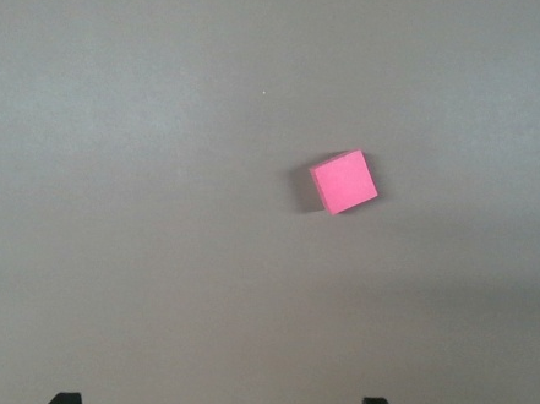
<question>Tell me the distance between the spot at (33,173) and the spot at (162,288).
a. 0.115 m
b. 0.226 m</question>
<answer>b. 0.226 m</answer>
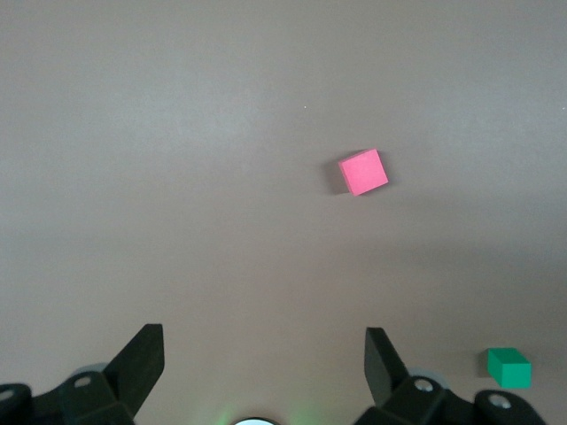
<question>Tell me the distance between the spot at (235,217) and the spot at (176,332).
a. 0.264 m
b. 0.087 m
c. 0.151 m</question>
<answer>a. 0.264 m</answer>
